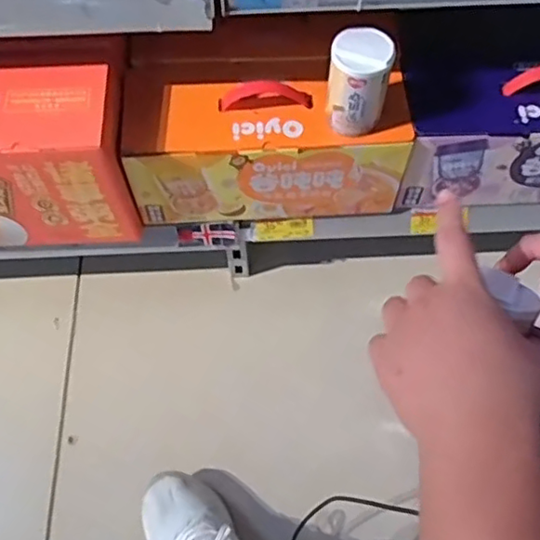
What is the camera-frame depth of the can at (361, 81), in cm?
64.9
